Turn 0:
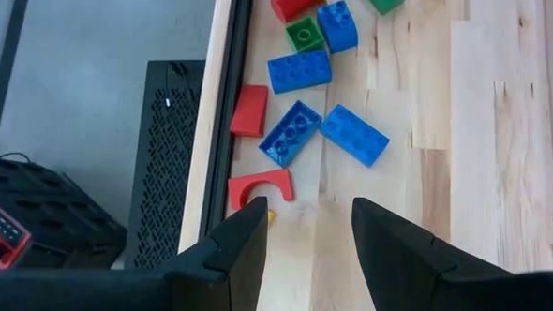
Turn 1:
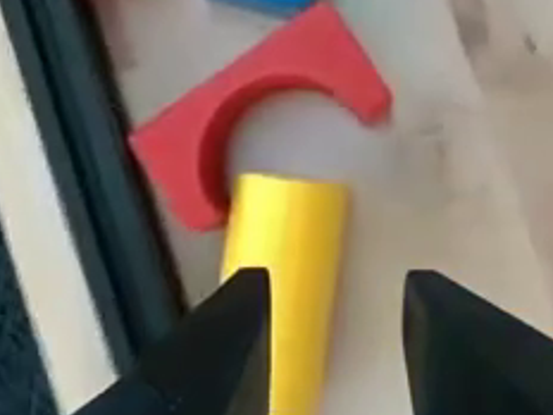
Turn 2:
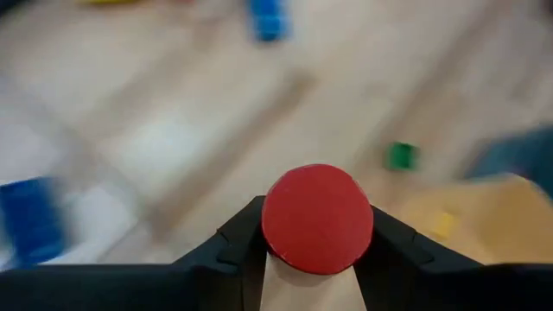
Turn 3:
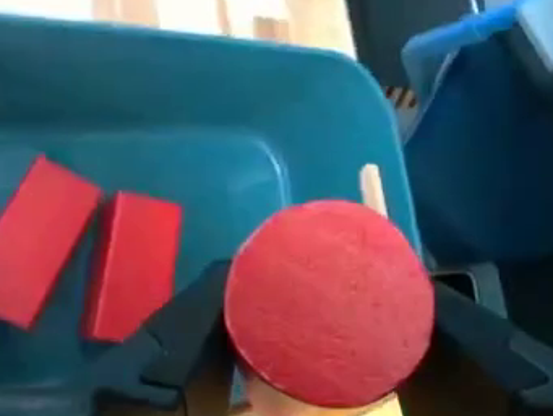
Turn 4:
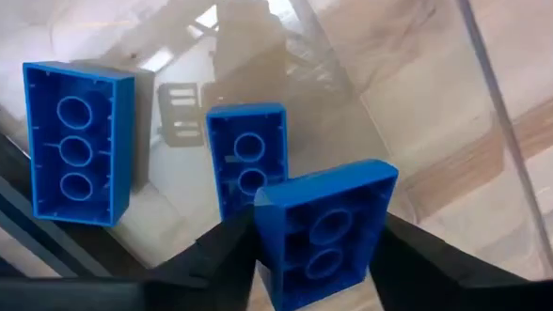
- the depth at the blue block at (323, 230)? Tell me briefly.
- The depth of the blue block at (323, 230) is 3.2 inches.
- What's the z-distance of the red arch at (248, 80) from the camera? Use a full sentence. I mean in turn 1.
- From the lens, the red arch at (248, 80) is about 7.3 inches away.
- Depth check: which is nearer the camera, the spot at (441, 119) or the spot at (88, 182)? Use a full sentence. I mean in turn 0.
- From the camera's viewpoint, the closer of the spot at (441, 119) and the spot at (88, 182) is the spot at (441, 119).
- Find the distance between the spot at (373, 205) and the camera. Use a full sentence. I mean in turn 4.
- The spot at (373, 205) appears at a camera distance of 3.2 inches.
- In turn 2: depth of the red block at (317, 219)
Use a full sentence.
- The estimated depth of the red block at (317, 219) from the camera is 2.9 inches.
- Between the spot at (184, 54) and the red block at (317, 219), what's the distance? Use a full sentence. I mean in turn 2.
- A string stretched from the spot at (184, 54) to the red block at (317, 219) would measure 10.2 inches.
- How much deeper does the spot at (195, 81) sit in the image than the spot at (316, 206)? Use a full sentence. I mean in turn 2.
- Along the depth axis, the spot at (195, 81) lies beyond the spot at (316, 206) by 8.1 inches.
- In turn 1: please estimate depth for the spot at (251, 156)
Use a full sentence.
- The camera's distance to the spot at (251, 156) comes out to 8.5 inches.
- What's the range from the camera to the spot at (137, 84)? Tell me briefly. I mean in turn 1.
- The spot at (137, 84) is at a depth of 8.6 inches.
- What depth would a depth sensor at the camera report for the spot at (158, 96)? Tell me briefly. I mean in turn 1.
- The spot at (158, 96) is at a depth of 8.6 inches.
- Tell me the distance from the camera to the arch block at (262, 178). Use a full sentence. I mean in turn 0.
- The camera's distance to the arch block at (262, 178) comes out to 11.5 inches.
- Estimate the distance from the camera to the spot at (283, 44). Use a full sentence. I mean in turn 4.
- The photo places the spot at (283, 44) at a depth of 5.3 inches.
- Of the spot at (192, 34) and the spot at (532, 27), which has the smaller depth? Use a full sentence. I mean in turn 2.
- Of the spot at (192, 34) and the spot at (532, 27), the shallower in depth is the spot at (192, 34).
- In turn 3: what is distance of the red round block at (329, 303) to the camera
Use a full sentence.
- Judging by eye, the red round block at (329, 303) is 2.9 inches from the camera.
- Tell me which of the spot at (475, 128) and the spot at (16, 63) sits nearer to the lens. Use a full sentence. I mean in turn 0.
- Looking at the spot at (475, 128) and the spot at (16, 63), what sits nearer the lens is the spot at (475, 128).
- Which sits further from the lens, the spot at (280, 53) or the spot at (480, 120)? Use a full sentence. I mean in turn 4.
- Of the spot at (480, 120) and the spot at (280, 53), the more remote from the camera is the spot at (480, 120).
